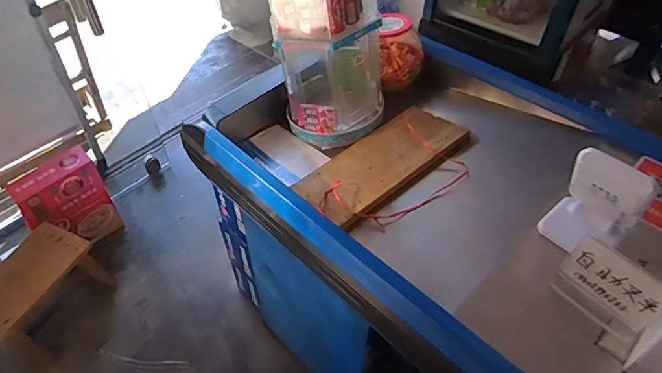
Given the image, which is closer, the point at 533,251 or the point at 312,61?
the point at 533,251

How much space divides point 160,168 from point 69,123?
0.421 m

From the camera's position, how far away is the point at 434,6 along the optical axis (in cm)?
204.3

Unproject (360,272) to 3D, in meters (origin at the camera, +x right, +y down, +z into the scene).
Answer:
(0.041, 0.126, 0.694)

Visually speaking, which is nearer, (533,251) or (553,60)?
(533,251)

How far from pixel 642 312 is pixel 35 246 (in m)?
1.517

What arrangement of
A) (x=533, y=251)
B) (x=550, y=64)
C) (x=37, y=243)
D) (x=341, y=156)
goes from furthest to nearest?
(x=550, y=64) → (x=37, y=243) → (x=341, y=156) → (x=533, y=251)

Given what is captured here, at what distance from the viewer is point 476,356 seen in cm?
60.2

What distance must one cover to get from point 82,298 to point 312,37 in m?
1.264

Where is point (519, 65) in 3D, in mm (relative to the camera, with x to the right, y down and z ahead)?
(726, -474, 1871)

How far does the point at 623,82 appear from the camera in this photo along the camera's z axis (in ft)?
6.999

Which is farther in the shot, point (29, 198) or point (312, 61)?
point (29, 198)

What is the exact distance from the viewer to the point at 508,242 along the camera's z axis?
2.719 feet

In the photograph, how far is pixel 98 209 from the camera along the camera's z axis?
166.4 centimetres

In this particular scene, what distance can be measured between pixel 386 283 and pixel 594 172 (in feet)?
1.017

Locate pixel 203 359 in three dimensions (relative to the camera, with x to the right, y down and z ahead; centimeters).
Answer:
(-39.8, 53.5, 141.3)

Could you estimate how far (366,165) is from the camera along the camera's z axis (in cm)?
88.3

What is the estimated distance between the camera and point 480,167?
866 millimetres

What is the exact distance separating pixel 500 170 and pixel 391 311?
0.353 meters

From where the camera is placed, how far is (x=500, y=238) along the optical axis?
83.2 cm

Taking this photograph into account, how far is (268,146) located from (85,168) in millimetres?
904

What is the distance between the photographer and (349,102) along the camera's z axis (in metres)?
1.007

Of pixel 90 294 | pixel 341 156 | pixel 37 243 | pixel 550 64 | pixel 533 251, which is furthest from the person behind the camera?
pixel 550 64
